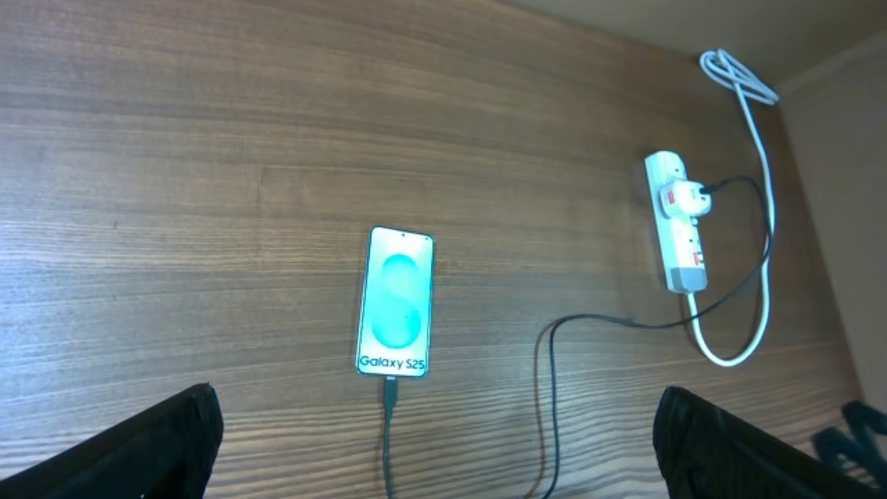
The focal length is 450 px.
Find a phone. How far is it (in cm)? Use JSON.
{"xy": [398, 276], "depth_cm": 45.0}
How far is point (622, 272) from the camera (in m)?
0.591
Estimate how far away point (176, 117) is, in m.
0.406
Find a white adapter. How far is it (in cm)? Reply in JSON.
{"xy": [682, 203], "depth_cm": 59.7}
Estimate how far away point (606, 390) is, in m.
0.534
